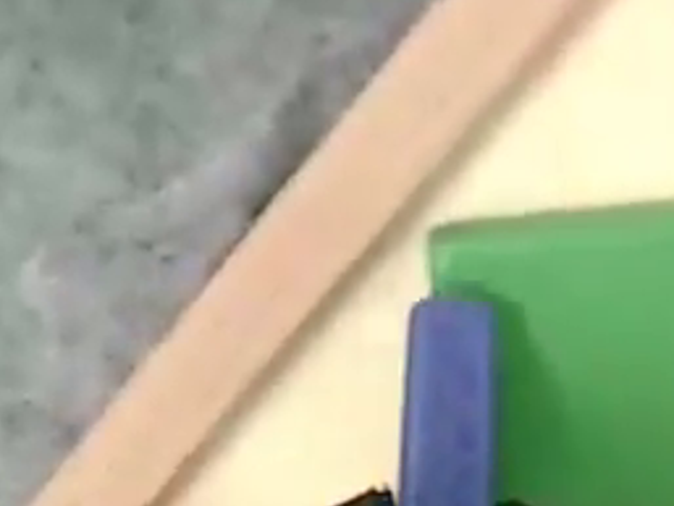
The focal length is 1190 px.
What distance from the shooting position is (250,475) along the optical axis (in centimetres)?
13.7

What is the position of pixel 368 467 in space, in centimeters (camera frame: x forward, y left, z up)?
(13.6, -0.4, -2.5)

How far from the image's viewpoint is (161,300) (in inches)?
5.31

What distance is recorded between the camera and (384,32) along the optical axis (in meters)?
0.126

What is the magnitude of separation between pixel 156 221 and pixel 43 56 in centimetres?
2.0

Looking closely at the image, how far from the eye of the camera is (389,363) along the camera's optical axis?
0.132 meters

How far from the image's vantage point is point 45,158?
0.132 metres

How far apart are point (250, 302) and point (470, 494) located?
3.2cm

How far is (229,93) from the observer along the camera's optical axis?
0.423ft

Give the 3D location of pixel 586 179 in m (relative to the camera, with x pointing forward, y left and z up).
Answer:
(0.125, -0.026, 0.008)

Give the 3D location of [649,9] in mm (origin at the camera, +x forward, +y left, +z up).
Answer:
(120, -32, 25)

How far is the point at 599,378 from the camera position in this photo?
12.4 cm

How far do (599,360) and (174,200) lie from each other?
4.9cm

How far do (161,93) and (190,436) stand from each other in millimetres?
37

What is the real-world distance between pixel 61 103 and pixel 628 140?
0.196 feet

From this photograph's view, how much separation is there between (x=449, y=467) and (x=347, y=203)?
0.097ft

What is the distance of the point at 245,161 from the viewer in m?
0.130

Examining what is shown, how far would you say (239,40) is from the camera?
0.127 meters
